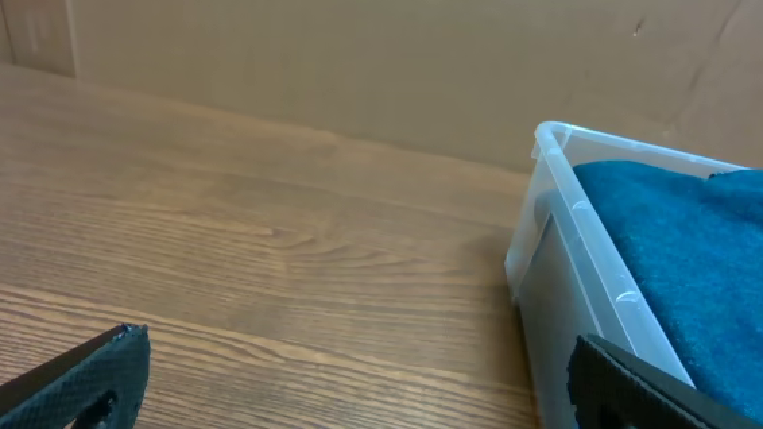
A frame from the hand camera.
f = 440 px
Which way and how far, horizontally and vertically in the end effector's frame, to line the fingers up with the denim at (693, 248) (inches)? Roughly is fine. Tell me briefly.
The gripper should go 8 inches right and 3 inches down.
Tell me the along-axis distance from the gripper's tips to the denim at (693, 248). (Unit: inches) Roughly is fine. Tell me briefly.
Estimated 6 inches.
